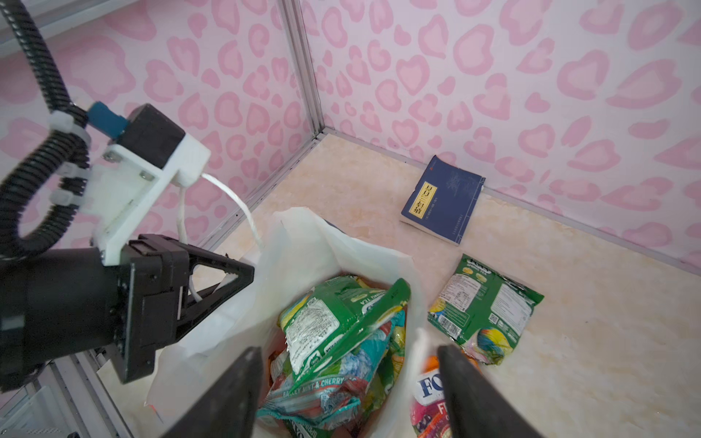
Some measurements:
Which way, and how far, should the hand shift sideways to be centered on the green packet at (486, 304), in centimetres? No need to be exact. right 23 cm
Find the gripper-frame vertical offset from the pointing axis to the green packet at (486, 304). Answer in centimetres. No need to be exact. down 20 cm
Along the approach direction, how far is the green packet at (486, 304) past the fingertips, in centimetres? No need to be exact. 23 cm
